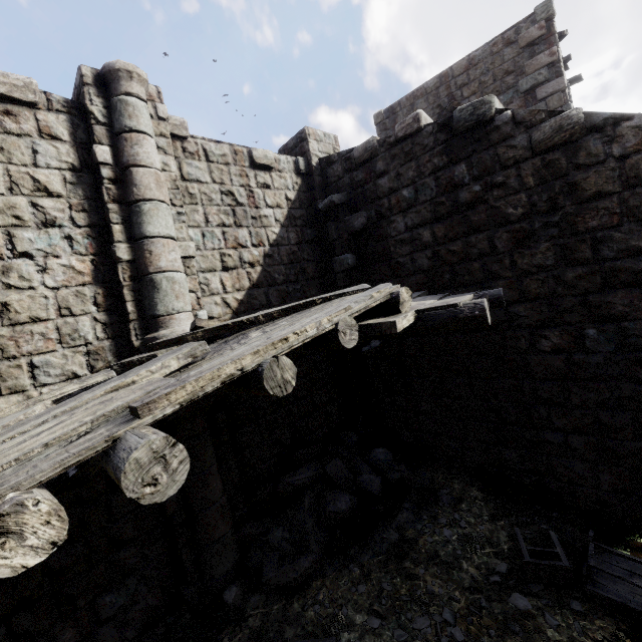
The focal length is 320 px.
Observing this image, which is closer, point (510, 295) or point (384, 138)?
point (510, 295)

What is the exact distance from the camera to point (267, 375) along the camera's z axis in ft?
7.39

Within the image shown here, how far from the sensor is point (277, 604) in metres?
5.21

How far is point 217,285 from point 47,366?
3.09 metres

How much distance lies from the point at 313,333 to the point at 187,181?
5567 millimetres

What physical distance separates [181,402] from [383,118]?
46.9 feet

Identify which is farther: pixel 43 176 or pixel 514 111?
pixel 514 111

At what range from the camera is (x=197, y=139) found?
6832 mm

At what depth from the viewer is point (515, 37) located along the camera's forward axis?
32.2ft

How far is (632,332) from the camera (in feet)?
15.9

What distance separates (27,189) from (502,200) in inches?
306

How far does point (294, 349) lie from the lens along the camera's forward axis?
350 centimetres

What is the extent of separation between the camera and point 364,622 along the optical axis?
468 centimetres

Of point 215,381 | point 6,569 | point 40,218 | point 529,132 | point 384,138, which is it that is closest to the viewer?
point 6,569

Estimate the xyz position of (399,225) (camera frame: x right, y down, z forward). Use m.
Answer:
(1.79, -2.18, 7.30)

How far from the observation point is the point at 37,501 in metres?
1.36

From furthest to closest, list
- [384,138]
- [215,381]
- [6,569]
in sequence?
[384,138] > [215,381] > [6,569]

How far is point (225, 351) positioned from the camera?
10.4 feet

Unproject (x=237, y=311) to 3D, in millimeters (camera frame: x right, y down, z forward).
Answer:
(-1829, -208, 7008)

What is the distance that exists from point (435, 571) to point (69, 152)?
29.9 feet

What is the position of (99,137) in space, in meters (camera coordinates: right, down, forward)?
(-3.70, -3.06, 5.37)

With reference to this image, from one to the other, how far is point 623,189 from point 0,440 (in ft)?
24.6

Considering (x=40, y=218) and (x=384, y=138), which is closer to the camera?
(x=40, y=218)
